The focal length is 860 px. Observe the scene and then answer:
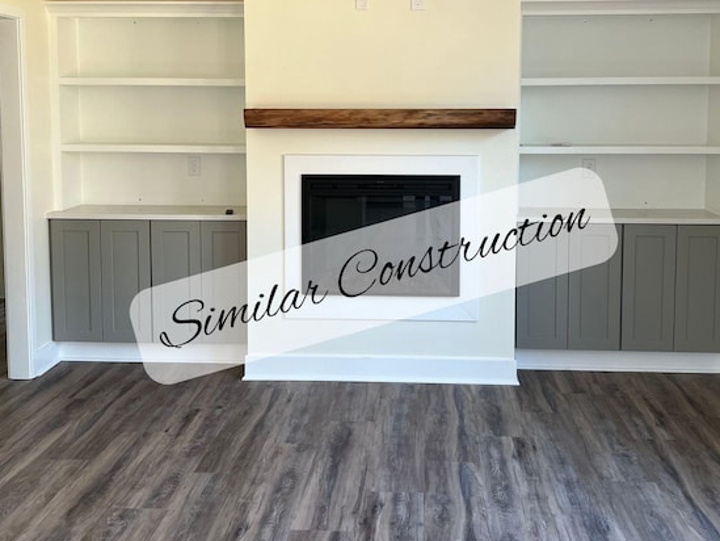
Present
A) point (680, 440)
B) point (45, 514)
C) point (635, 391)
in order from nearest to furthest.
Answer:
1. point (45, 514)
2. point (680, 440)
3. point (635, 391)

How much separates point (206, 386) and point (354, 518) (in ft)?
6.04

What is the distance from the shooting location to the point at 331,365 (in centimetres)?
491

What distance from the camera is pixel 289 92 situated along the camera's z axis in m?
4.75

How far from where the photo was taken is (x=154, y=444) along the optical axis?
12.9 feet

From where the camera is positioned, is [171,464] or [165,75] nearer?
[171,464]

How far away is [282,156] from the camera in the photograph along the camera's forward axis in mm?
4808

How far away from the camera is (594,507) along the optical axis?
3.26 m

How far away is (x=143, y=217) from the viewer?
511 cm

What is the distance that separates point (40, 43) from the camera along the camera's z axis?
499 cm

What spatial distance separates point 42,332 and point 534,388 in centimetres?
286

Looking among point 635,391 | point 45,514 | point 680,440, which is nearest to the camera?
point 45,514

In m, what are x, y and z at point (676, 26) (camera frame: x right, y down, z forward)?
(1.91, -1.47, 5.19)

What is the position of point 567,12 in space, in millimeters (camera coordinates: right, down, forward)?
(1201, -1493, 4987)

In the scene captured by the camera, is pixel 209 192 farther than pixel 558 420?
Yes

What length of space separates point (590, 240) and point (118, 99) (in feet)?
10.0

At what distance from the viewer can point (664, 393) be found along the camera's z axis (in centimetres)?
467

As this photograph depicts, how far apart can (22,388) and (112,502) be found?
173 cm

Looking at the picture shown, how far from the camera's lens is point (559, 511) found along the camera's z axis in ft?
10.6

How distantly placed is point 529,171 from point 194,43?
2.22 m

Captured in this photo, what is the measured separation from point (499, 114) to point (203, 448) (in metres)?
2.26

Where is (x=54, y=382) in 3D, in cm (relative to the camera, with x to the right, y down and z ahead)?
(-171, 63, 486)

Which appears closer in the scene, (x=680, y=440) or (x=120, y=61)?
(x=680, y=440)
